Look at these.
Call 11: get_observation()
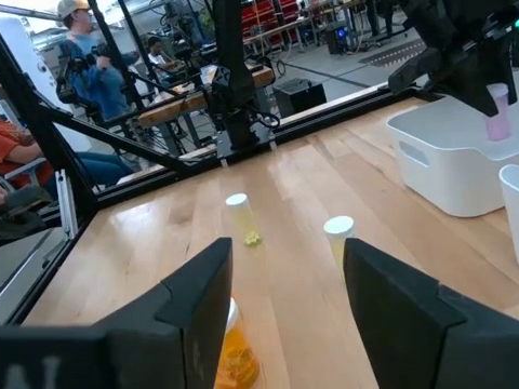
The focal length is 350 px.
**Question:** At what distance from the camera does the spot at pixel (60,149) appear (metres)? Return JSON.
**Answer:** {"value_m": 0.643}

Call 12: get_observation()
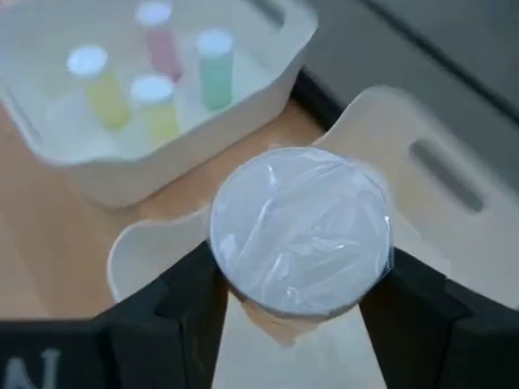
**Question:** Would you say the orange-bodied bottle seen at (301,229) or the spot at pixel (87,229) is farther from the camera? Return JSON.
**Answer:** {"value": "spot at pixel (87,229)"}

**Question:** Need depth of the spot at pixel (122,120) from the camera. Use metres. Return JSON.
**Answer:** {"value_m": 0.261}

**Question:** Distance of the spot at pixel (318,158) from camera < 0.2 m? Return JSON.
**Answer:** {"value": true}

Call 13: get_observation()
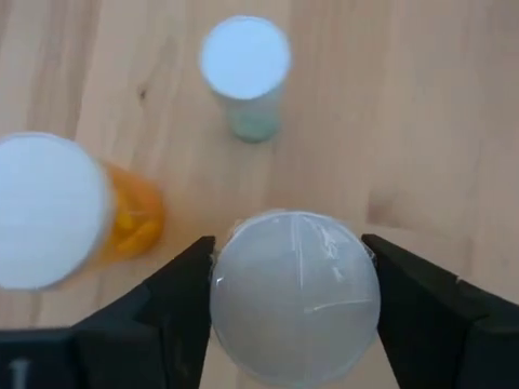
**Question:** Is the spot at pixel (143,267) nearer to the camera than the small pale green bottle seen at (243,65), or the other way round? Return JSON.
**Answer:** {"value": "small pale green bottle seen at (243,65)"}

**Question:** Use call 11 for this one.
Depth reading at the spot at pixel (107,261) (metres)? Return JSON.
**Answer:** {"value_m": 0.493}

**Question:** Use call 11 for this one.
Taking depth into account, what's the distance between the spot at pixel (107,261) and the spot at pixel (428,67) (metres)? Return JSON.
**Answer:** {"value_m": 0.473}

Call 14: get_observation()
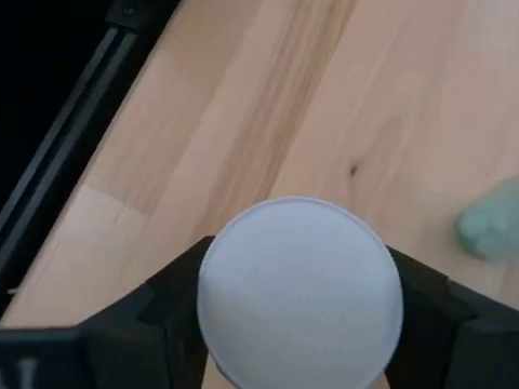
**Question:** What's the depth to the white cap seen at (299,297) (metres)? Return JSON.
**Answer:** {"value_m": 0.074}

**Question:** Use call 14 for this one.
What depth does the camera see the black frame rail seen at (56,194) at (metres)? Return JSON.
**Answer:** {"value_m": 0.150}

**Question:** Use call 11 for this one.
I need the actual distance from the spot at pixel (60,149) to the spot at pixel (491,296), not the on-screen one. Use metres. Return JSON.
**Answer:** {"value_m": 0.679}

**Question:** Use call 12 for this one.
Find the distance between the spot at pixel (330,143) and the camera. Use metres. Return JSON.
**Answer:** {"value_m": 0.241}

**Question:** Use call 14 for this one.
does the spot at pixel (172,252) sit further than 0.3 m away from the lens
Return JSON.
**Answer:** {"value": false}

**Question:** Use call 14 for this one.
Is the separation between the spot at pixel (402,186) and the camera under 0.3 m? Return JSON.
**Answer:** {"value": true}

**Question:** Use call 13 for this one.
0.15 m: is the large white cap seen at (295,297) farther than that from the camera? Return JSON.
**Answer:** {"value": false}

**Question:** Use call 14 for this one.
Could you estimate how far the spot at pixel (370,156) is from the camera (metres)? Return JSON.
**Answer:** {"value_m": 0.135}

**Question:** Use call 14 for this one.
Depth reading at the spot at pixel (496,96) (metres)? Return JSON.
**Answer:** {"value_m": 0.134}

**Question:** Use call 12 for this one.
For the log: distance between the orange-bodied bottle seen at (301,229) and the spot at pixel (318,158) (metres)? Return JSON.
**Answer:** {"value_m": 0.020}

